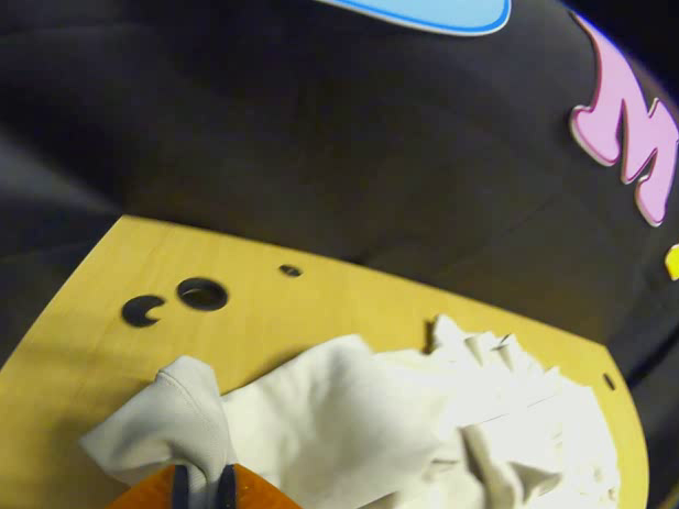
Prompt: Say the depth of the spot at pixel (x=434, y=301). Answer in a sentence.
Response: It's roughly 20.0 inches from the lens.

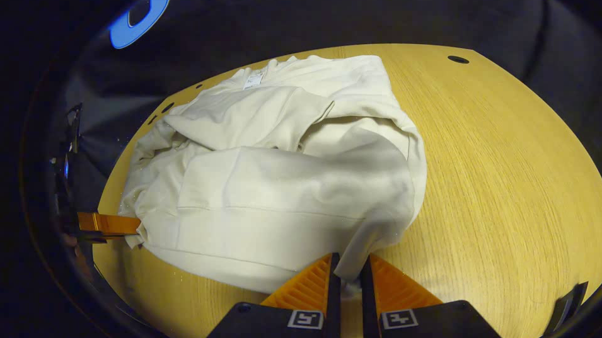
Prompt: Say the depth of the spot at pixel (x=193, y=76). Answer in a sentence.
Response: It's roughly 21.3 inches from the lens.

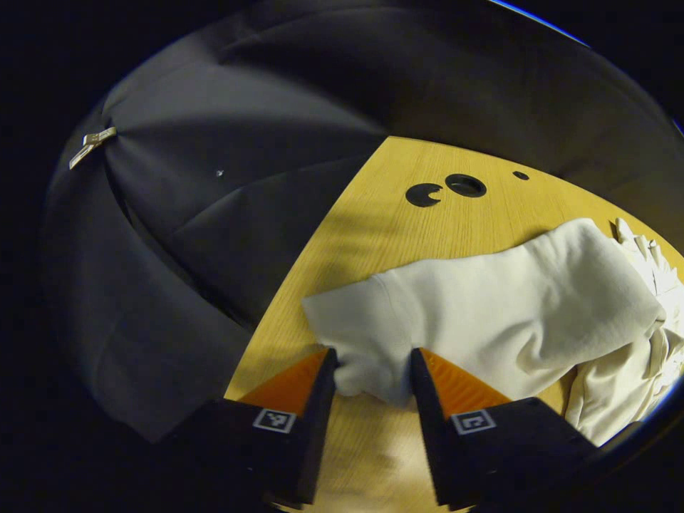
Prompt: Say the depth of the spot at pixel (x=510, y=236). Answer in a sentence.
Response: It's roughly 7.7 inches from the lens.

